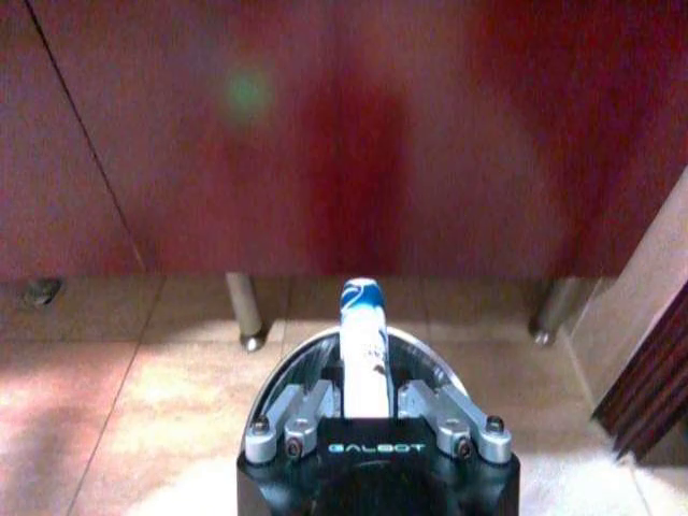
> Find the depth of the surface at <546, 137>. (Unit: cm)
The camera is 41.9 centimeters from the surface at <546, 137>.
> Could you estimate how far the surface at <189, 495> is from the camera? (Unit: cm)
I'd say 54.2 centimeters.
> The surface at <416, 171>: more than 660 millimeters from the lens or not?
No
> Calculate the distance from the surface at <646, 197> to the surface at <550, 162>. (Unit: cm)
Somewhere around 14.7 centimeters.
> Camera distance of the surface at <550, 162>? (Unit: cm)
Estimated at 43.8 centimeters.
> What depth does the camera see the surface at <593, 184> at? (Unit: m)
The surface at <593, 184> sits about 0.453 meters away.
